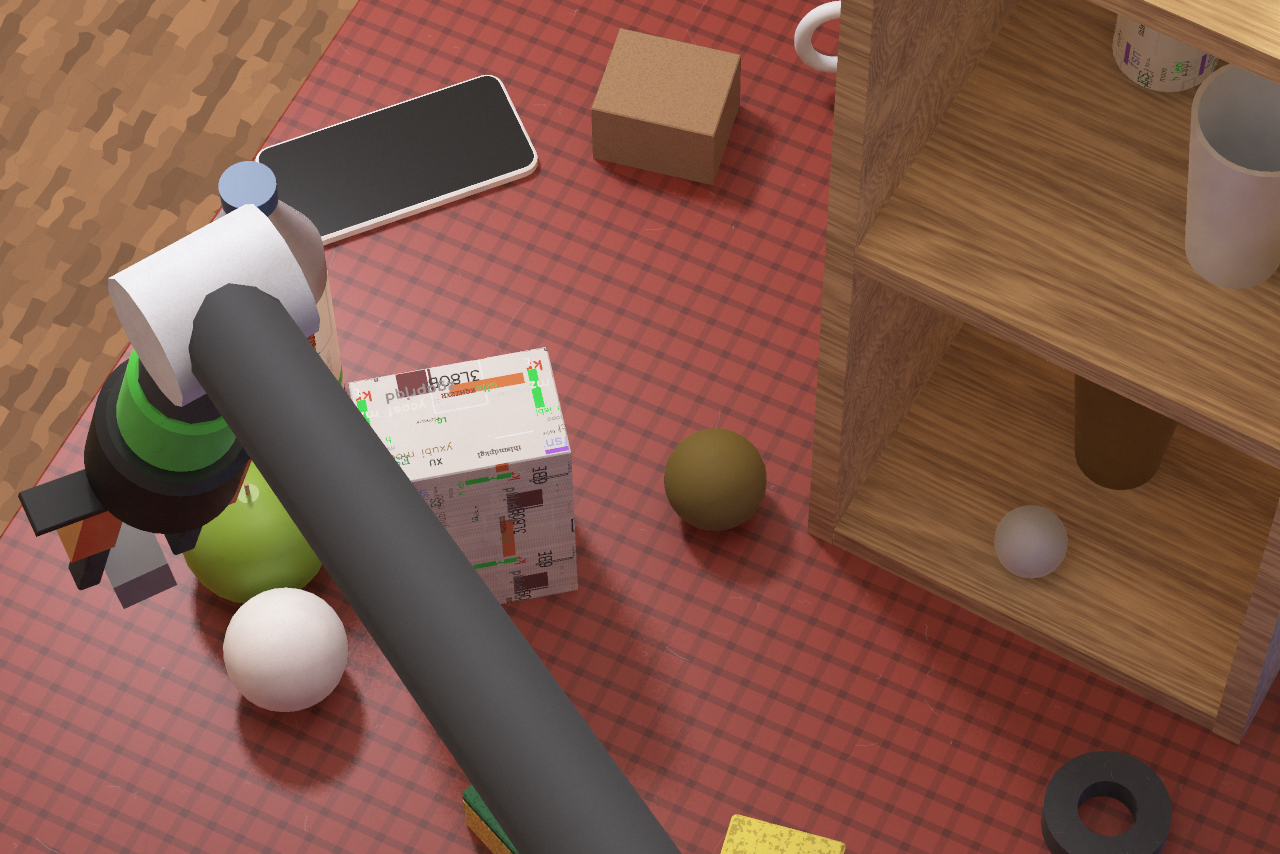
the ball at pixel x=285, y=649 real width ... 0.07 meters
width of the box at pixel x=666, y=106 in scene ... 0.08 meters
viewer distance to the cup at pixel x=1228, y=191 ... 1.67 meters
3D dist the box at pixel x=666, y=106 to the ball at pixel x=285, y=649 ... 0.41 meters
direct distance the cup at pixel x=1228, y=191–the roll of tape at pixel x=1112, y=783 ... 0.39 meters
